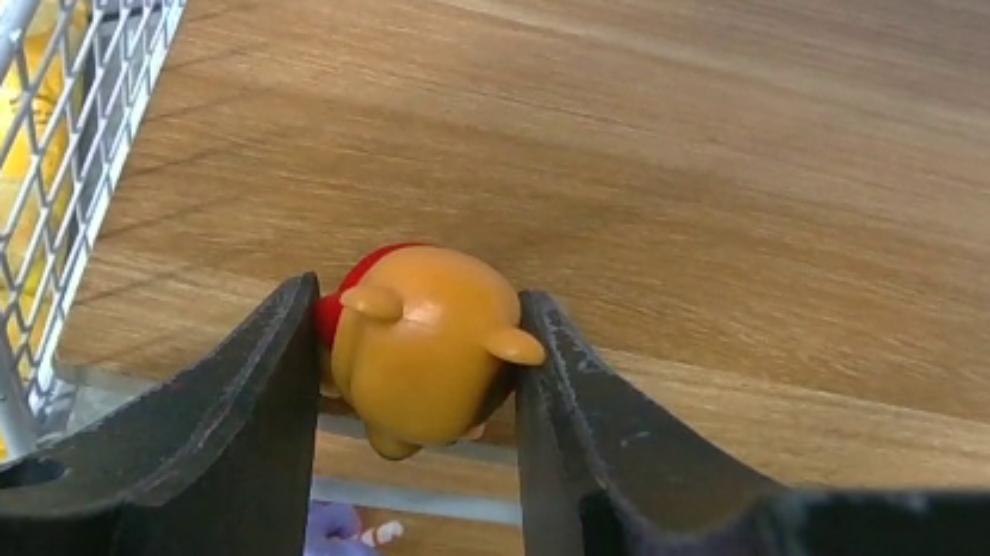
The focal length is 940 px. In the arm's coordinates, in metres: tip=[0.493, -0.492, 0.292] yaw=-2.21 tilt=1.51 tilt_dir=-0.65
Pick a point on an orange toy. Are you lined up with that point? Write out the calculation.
Orange toy: at (421, 332)
Where the gripper would land if lowered straight down: (424, 307)
Error right in the picture: about -0.005 m
Error up in the picture: about -0.018 m
Picture right, in the arm's axes = (cos(yaw), sin(yaw)) = (cos(-2.21), sin(-2.21)) = (-0.597, -0.803)
Picture up, in the arm's axes = (-sin(yaw), cos(yaw)) = (0.803, -0.597)
Move = error right * picture right + error up * picture up = -0.005 * (-0.597, -0.803) + (-0.018) * (0.803, -0.597) = (-0.011, 0.015) m
Goal = tip + move = (0.493, -0.492) + (-0.011, 0.015) = (0.482, -0.477) m
Length of the move = sqrt((-0.011)^2 + 0.015^2) = 0.019 m
Lined up (within 0.02 m)? 0.019 < 0.02, so yes
